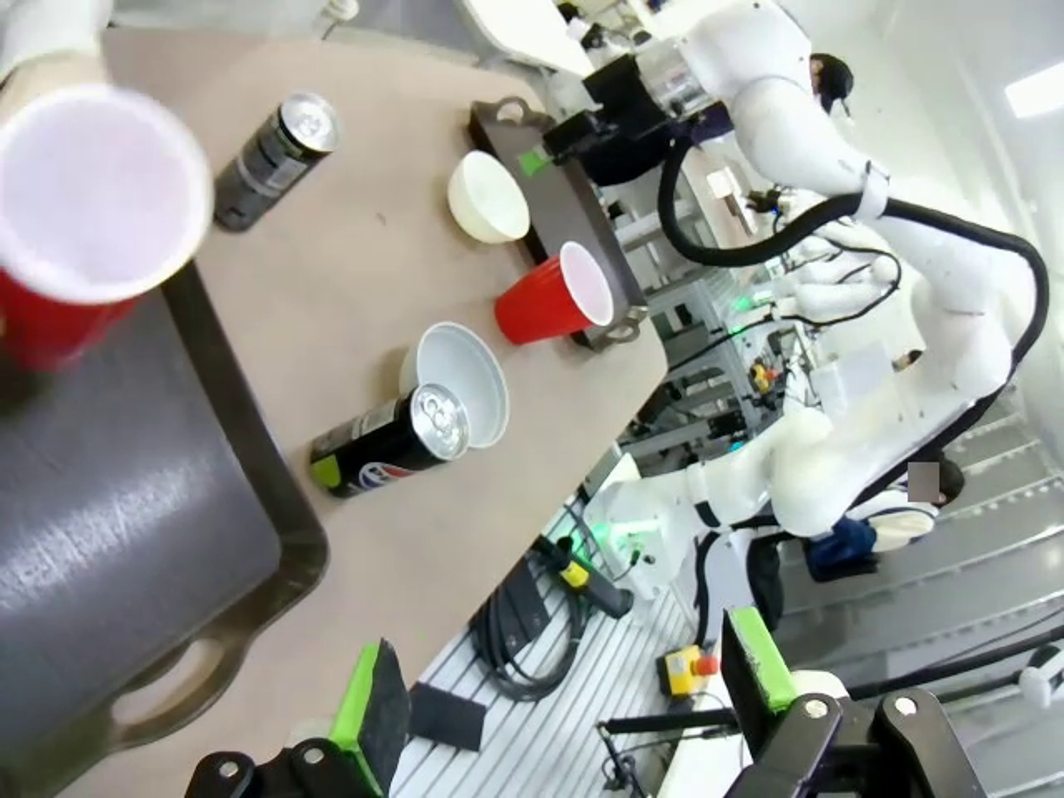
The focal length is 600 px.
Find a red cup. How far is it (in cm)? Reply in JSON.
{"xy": [562, 298], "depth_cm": 59.8}
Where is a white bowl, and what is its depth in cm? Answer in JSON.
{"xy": [486, 198], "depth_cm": 64.6}
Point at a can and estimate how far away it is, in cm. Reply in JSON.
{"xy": [296, 137], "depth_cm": 33.9}
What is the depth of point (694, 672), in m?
1.01
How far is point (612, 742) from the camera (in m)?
0.82
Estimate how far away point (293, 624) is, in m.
0.37
